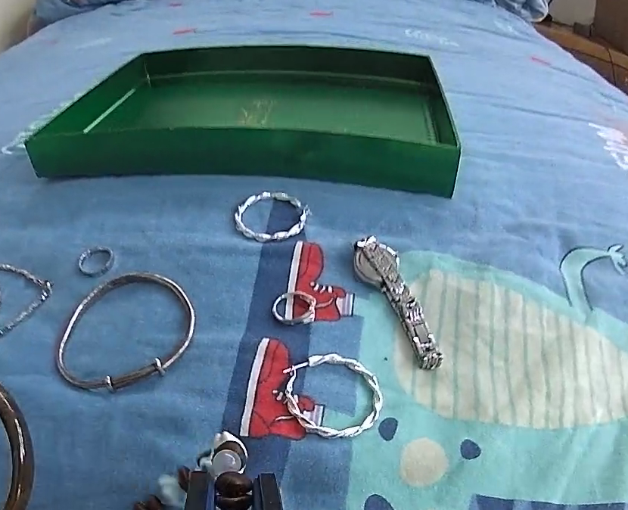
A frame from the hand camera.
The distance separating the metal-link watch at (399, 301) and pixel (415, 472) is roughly 3.3 inches.
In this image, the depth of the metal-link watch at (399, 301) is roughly 8.6 inches.
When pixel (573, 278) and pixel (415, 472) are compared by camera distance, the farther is pixel (573, 278).
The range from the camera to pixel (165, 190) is 11.4 inches.
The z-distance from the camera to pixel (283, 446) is 6.4 inches.
